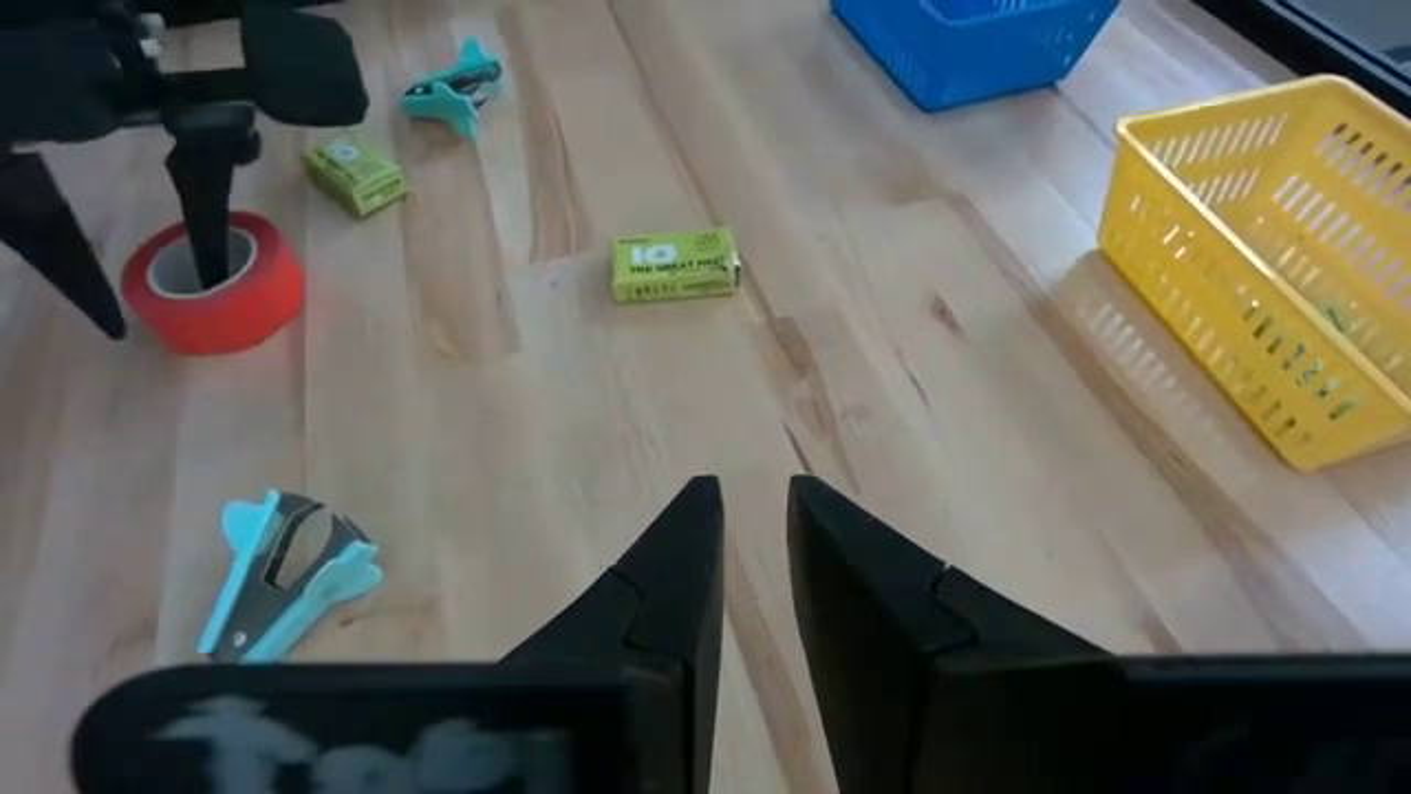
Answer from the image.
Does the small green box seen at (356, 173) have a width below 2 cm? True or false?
false

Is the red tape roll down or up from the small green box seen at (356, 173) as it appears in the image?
down

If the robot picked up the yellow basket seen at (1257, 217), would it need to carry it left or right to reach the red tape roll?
left

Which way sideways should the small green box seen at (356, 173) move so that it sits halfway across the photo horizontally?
right

